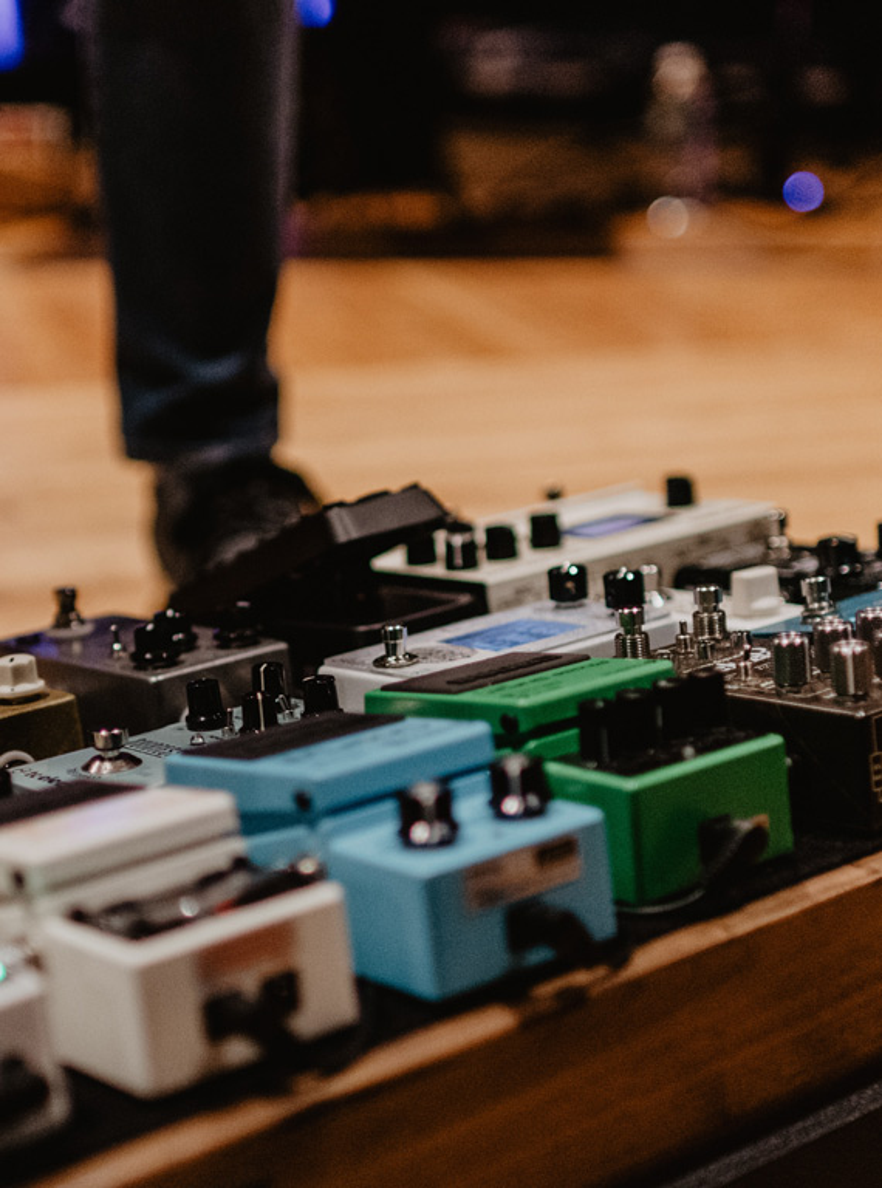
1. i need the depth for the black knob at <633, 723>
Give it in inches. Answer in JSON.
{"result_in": 25.5}
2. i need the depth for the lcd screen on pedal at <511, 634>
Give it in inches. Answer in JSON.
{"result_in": 30.7}
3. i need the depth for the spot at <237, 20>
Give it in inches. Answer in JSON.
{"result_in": 41.9}
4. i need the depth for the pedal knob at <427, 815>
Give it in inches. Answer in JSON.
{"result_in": 23.7}
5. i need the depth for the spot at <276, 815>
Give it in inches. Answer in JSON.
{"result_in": 24.8}
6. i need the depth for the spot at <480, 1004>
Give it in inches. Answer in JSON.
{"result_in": 23.8}
